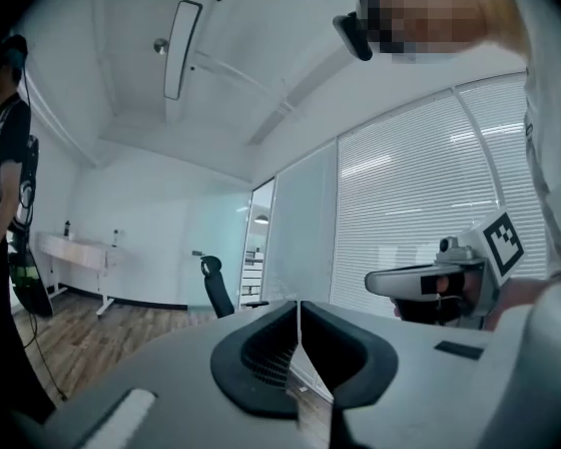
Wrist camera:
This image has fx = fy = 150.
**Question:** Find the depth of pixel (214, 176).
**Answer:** 2.73 metres

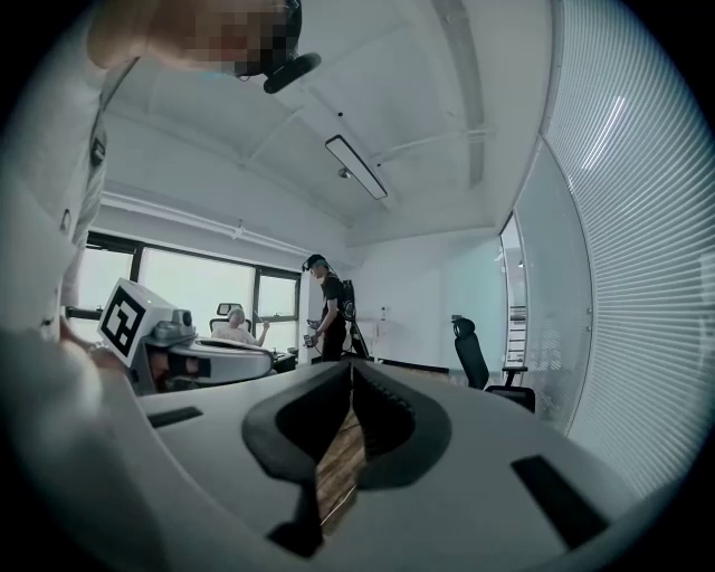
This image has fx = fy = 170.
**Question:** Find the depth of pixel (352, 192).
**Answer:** 3.15 metres

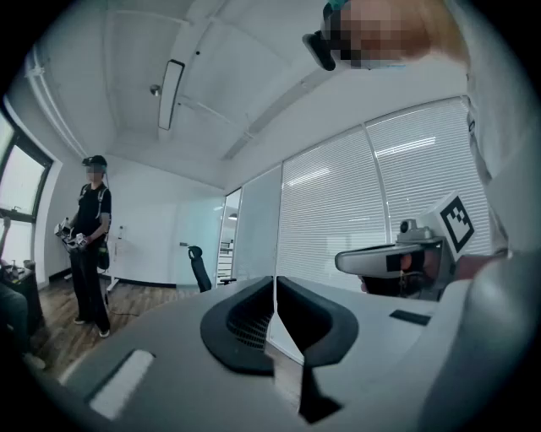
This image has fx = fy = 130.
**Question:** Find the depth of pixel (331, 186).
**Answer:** 1.15 metres

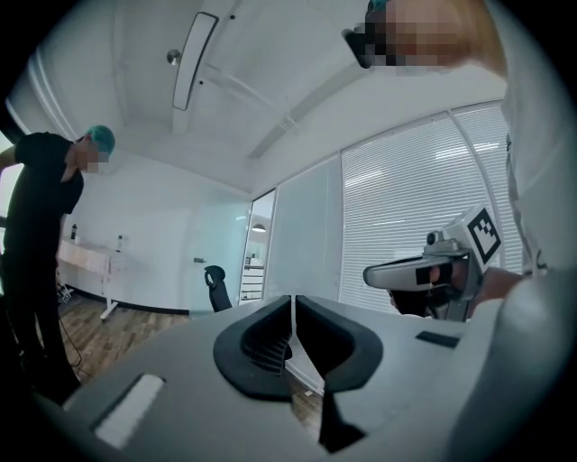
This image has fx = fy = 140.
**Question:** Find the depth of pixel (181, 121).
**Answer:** 1.71 metres

